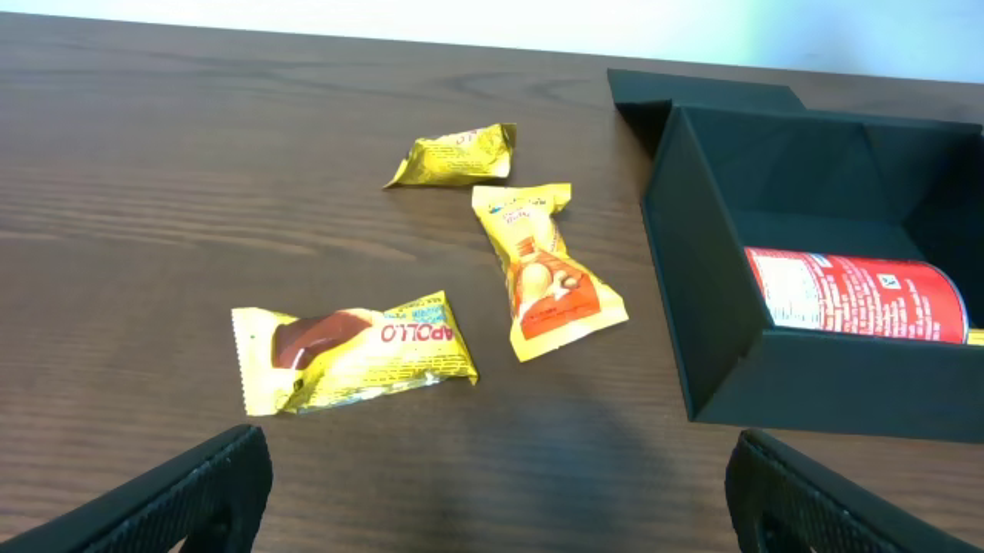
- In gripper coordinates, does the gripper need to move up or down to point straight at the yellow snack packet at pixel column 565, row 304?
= down
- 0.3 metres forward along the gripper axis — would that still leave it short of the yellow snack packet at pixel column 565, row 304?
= nope
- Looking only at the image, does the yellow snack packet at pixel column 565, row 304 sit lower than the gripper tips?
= nope
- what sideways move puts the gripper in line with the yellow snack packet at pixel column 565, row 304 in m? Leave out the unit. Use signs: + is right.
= 0.039
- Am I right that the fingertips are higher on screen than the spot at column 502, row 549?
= yep
